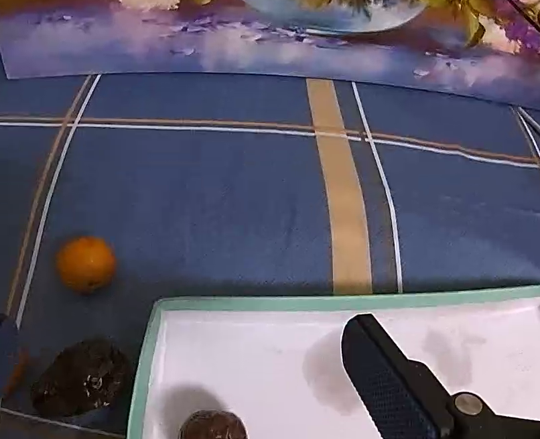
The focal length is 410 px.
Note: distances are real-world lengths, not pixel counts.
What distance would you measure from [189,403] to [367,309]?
111 millimetres

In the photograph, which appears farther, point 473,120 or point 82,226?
point 473,120

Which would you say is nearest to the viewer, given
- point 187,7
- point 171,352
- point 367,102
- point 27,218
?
point 171,352

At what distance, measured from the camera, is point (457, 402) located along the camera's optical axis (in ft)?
0.255

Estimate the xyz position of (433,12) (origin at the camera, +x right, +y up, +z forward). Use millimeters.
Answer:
(154, 176, 313)

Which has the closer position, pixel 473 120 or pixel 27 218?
pixel 27 218

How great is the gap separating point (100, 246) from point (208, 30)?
0.208m

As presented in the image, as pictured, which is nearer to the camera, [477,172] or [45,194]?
[45,194]

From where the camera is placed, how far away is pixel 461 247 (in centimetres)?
27.3

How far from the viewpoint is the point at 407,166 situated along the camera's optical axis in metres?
0.307

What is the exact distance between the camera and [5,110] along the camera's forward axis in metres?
0.300

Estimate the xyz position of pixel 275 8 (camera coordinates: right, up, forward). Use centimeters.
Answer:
(1.1, 17.2, 30.8)

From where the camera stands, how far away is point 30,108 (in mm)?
304

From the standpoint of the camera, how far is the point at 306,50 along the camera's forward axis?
337 millimetres

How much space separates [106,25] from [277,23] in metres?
0.146

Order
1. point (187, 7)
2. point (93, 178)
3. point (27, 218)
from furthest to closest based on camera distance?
point (187, 7) → point (93, 178) → point (27, 218)

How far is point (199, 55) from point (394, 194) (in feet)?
0.650

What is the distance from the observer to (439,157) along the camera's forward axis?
31.9cm

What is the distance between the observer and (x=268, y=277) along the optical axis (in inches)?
9.66

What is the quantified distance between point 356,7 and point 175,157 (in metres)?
0.198

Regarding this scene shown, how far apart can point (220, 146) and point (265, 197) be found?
0.181ft

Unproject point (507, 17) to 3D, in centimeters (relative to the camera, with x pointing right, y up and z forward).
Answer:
(23.8, 18.2, 31.2)

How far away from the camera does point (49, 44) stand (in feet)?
1.011
